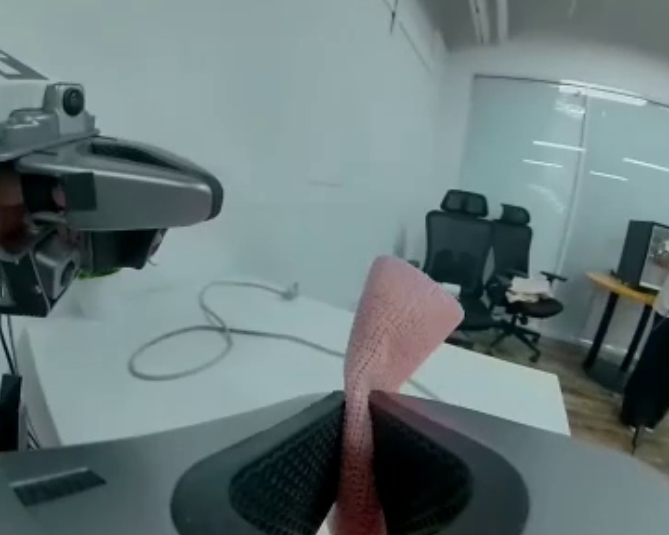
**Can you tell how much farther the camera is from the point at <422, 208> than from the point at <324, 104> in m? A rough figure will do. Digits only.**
1.4

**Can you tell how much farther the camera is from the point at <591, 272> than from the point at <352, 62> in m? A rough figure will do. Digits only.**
0.8

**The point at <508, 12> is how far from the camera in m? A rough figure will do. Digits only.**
1.8

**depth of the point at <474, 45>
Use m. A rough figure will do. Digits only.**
2.0

